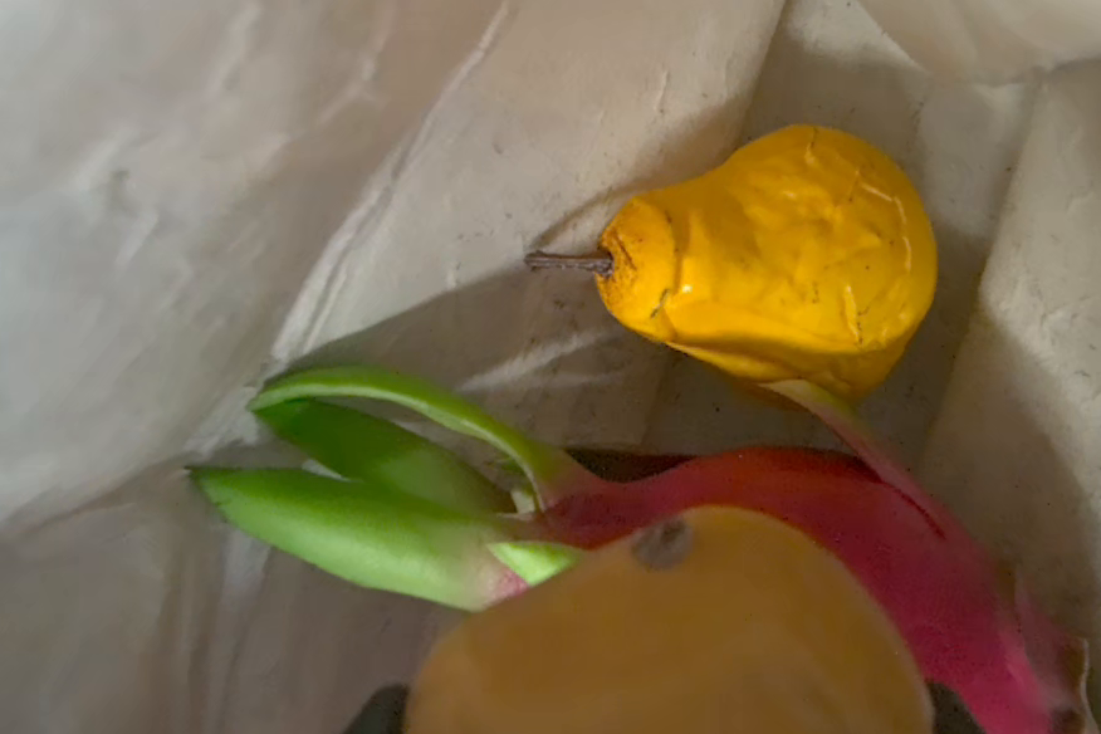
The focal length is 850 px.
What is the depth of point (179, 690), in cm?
16.4
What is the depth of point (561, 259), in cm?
19.3
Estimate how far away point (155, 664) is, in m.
0.156
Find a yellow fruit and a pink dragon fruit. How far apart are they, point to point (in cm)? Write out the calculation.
Yellow fruit: pixel (772, 258), depth ≈ 18.8 cm
Pink dragon fruit: pixel (411, 524), depth ≈ 16.8 cm
Difference across the image ≈ 8.9 cm
Depth difference = 18.8 - 16.8 = 2.0 cm
Total distance = √(difference across the image² + depth difference²) = √(8.9² + 2.0²) = 9.1 cm
